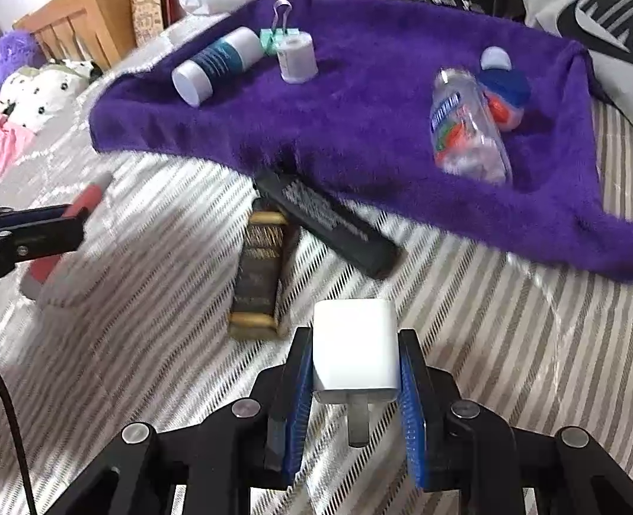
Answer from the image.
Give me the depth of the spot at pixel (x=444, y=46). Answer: around 10.1 in
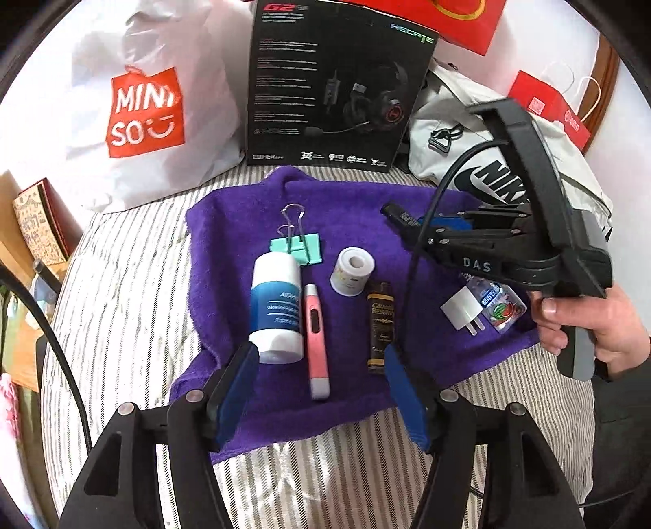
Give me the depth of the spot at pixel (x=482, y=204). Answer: around 11.0 in
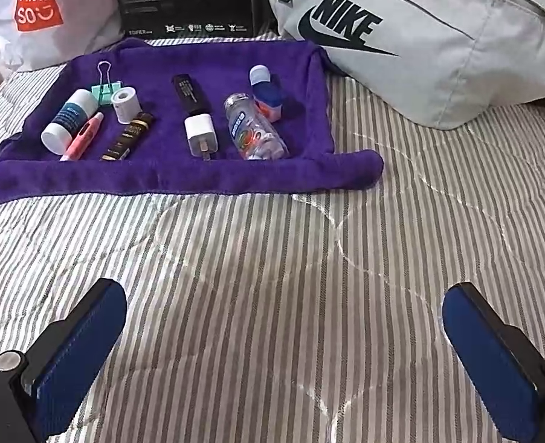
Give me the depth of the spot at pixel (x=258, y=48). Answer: around 16.1 in
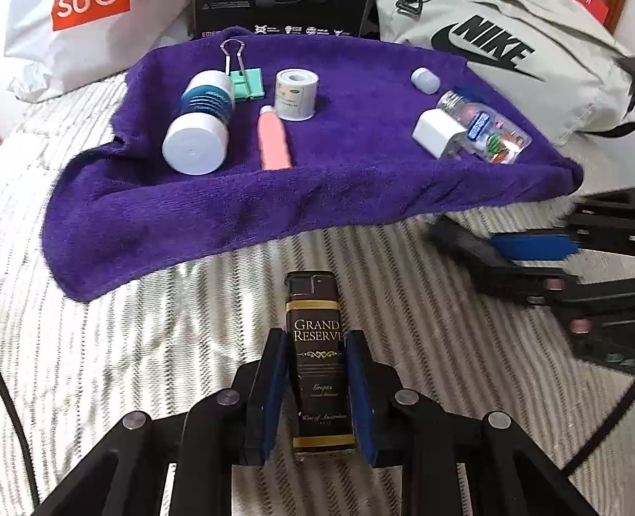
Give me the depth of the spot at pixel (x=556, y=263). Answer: around 6.8 in
